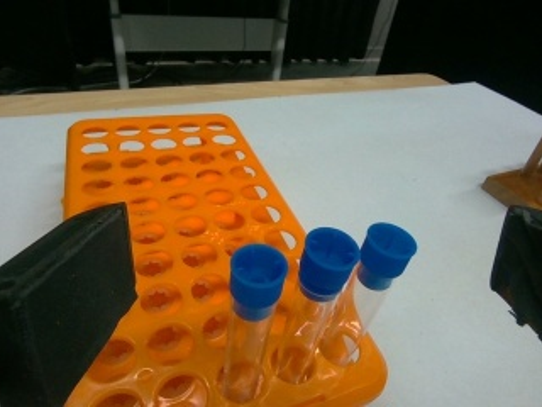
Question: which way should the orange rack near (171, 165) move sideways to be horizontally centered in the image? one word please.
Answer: right

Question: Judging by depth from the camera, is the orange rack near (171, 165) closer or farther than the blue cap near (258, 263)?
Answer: farther

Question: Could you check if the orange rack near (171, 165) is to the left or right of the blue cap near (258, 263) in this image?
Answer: left

